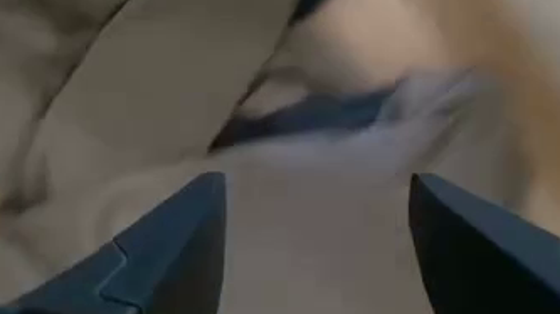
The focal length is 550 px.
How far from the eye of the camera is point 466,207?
89 millimetres

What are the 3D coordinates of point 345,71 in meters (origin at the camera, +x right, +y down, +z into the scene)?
(0.048, -0.064, 0.402)

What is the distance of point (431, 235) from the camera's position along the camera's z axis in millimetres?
97

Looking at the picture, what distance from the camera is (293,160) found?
351mm

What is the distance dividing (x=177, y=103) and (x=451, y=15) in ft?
0.679

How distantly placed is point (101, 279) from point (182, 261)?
1.1 centimetres

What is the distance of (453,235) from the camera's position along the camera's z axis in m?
0.088

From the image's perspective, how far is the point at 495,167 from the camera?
35.4 cm

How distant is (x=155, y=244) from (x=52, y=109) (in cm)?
29.6

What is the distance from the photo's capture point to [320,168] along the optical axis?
350mm

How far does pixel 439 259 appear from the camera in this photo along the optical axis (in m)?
0.094

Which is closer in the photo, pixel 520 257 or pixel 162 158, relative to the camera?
pixel 520 257

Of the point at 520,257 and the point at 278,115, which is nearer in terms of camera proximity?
the point at 520,257

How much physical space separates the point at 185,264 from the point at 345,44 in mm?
346

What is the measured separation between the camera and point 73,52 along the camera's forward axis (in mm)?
341

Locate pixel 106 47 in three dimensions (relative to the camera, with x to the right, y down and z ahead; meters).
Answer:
(-0.109, -0.068, 0.333)

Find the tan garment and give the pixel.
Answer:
[143, 49]
